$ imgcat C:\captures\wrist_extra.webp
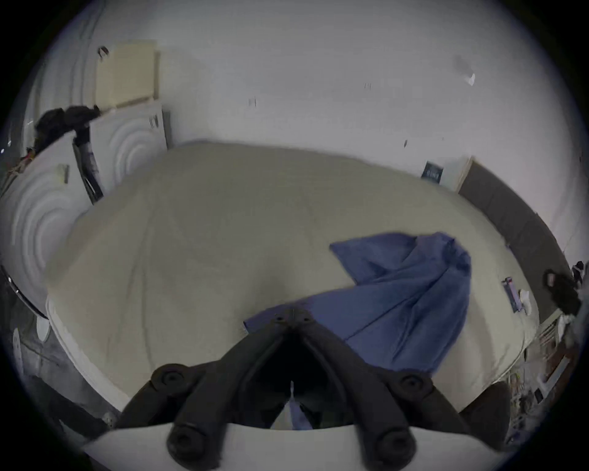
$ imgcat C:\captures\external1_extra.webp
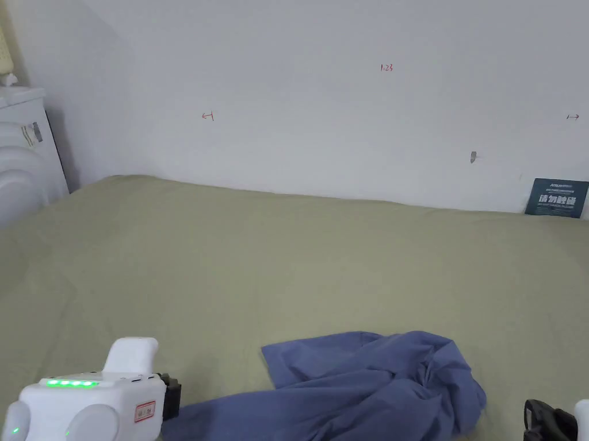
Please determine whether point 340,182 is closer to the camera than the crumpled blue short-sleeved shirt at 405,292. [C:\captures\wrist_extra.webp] no
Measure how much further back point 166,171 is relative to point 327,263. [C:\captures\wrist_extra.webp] around 0.224m
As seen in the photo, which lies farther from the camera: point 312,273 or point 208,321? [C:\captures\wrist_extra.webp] point 312,273
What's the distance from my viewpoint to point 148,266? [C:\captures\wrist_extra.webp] around 0.253m
